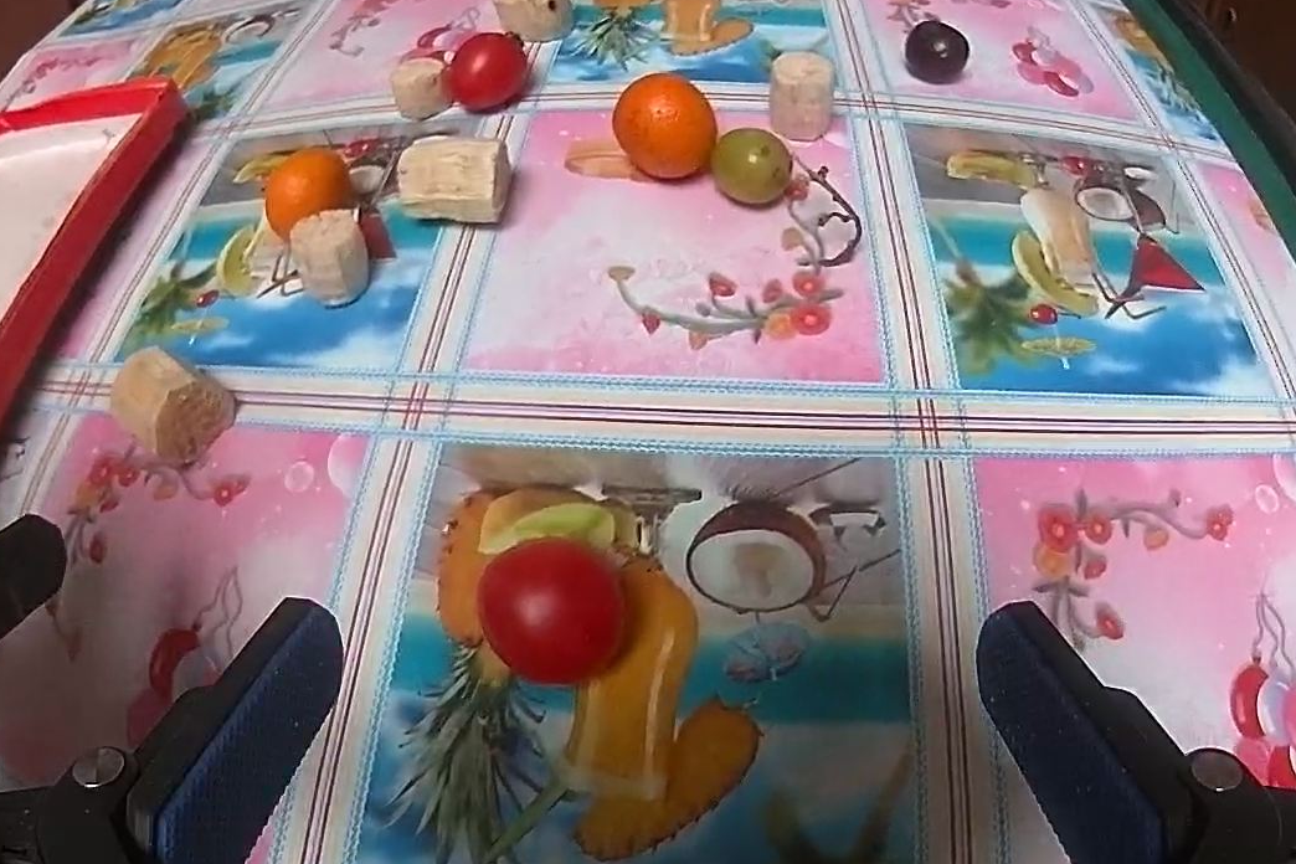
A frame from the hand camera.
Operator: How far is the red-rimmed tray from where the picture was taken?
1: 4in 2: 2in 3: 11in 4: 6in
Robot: 3
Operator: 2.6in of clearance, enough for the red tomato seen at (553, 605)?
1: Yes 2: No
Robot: 1
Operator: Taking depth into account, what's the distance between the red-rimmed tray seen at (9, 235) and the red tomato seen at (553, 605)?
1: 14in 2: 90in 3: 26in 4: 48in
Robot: 1
